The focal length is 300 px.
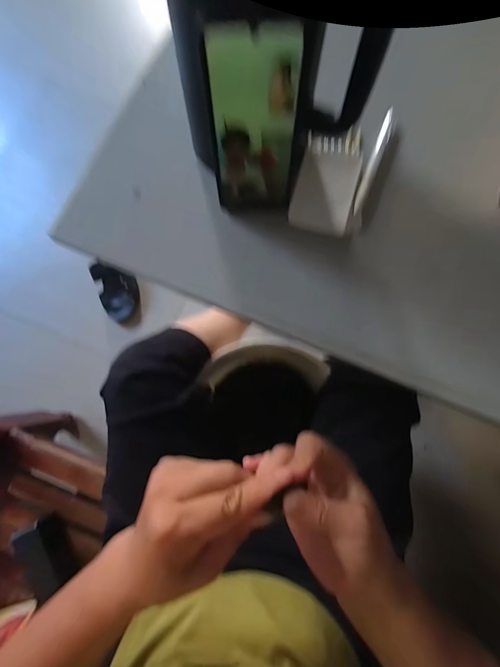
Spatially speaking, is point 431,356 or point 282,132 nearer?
point 282,132

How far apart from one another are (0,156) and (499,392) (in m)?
1.57

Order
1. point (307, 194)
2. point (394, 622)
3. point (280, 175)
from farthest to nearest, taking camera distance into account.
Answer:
point (307, 194) > point (280, 175) > point (394, 622)

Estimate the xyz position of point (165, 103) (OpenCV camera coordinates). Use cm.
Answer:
(-11.8, -32.3, 42.9)

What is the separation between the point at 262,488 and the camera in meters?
0.19

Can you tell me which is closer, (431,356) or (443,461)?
(431,356)

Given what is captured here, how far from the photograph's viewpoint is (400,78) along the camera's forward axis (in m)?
0.40

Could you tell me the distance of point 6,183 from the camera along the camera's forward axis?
3.624ft

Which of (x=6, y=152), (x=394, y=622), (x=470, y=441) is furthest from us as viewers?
(x=6, y=152)

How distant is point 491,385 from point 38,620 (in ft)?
1.49

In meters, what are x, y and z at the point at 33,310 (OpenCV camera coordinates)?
(-0.651, -0.070, 0.917)

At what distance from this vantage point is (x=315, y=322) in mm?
338

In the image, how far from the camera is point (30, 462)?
1.792 ft

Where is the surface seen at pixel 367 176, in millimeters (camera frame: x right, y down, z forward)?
(140, -187, 364)

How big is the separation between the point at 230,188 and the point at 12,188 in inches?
47.83

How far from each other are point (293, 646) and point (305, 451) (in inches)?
9.74

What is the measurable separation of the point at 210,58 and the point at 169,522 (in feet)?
1.02

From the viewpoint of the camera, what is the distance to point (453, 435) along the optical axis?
0.92m

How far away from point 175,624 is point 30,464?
1.290 ft

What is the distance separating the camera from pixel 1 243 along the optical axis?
3.360 feet

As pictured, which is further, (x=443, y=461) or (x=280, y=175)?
(x=443, y=461)

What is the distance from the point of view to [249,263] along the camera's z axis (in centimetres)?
34.9

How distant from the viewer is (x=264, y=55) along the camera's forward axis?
22.4cm
